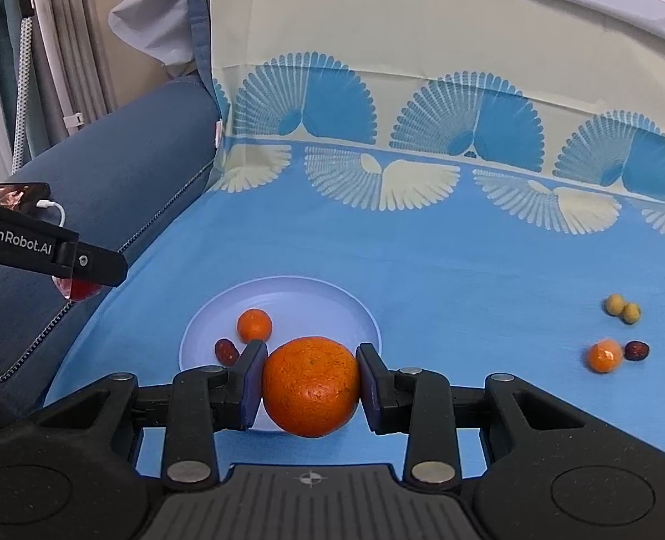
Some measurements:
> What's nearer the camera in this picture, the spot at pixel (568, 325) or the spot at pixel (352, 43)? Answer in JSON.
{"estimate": "spot at pixel (568, 325)"}
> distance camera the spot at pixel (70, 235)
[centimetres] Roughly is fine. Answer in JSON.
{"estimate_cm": 14}
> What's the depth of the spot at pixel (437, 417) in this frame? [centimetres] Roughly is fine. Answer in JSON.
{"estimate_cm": 8}
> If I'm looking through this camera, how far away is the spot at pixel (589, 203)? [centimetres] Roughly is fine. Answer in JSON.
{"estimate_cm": 61}
